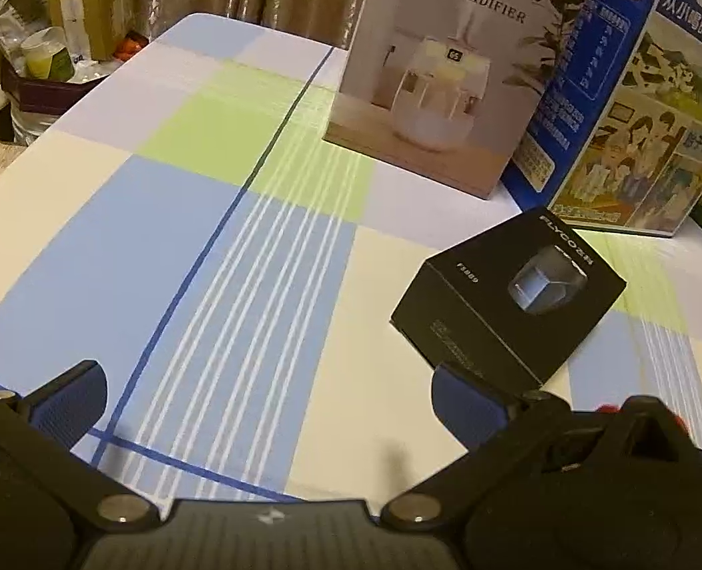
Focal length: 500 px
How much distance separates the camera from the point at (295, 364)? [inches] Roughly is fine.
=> 9 inches
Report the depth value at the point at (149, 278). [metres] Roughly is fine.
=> 0.23 metres
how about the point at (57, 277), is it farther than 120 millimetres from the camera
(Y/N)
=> Y
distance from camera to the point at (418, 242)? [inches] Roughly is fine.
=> 12 inches
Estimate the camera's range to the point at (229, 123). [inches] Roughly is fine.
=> 13 inches
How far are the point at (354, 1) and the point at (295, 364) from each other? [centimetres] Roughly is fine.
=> 126 centimetres
